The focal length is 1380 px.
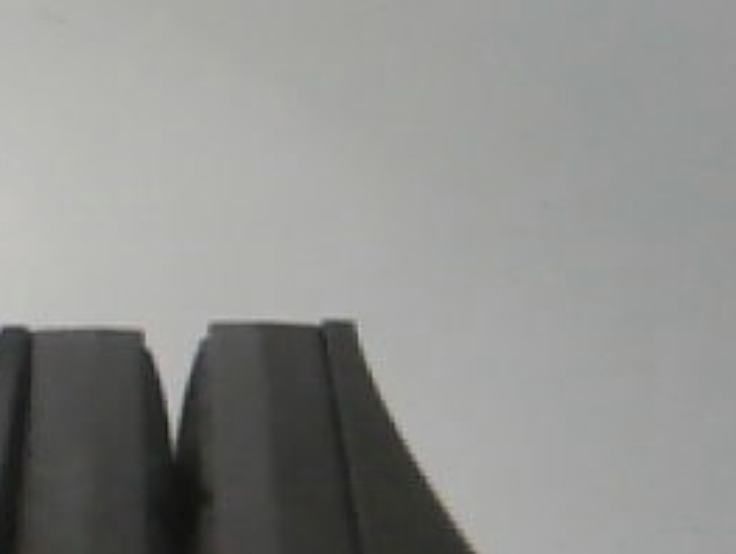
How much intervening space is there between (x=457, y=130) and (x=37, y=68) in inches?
20.10

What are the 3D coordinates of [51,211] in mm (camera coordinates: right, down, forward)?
(-322, -64, 1395)

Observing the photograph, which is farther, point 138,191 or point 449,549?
point 138,191

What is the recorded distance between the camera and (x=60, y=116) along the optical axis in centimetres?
149.0

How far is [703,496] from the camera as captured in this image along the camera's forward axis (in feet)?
3.564

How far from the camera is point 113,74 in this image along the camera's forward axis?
1.520 meters

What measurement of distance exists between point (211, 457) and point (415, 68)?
134.0cm

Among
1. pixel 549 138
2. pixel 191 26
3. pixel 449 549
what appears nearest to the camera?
pixel 449 549

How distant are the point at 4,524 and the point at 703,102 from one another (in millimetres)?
1284

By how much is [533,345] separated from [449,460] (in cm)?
12.4

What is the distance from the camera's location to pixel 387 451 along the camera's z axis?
11.1 cm

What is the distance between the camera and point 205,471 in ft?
0.350

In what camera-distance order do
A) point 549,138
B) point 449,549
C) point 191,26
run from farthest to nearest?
point 191,26 > point 549,138 > point 449,549

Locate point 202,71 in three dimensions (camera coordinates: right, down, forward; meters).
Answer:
(-0.177, -0.222, 1.489)

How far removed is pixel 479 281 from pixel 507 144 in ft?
0.541

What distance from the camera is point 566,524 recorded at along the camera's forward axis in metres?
1.089

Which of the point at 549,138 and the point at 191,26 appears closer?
the point at 549,138

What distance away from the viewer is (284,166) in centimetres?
137.2

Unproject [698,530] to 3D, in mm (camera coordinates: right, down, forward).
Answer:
(230, 175, 1070)

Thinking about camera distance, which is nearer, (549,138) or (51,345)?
(51,345)

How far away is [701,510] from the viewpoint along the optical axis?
1079mm

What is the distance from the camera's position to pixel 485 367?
1.183 meters

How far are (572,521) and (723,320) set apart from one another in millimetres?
215
